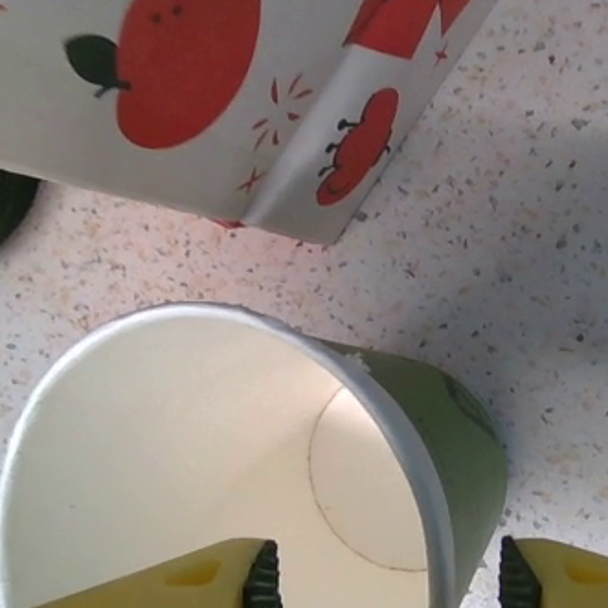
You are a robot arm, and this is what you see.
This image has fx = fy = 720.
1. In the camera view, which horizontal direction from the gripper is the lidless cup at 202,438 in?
Left.
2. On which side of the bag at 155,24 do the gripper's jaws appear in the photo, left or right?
Right.
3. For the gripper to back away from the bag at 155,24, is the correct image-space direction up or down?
Down.
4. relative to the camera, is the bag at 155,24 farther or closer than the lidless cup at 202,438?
Closer.
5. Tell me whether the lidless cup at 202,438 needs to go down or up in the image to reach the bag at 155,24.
Up.
